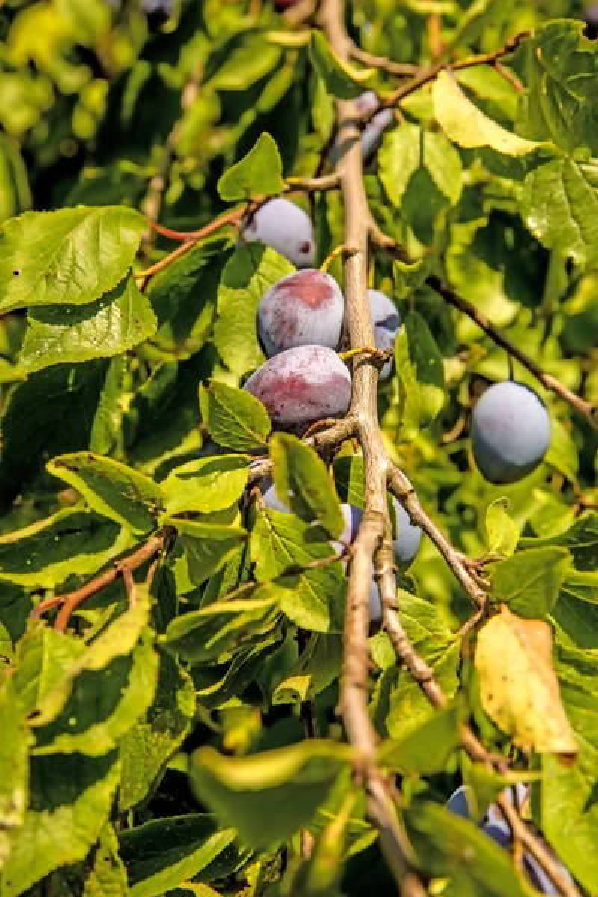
* **the thin twig located at x=168, y=160 aperture needed (mm):** 6
* **width of the blue plum with white bloom located at x=509, y=432 in scene (mm):** 30
* **nearer the camera, the tree branch located at x=438, y=68 or the thin twig located at x=168, y=160:** tree branch
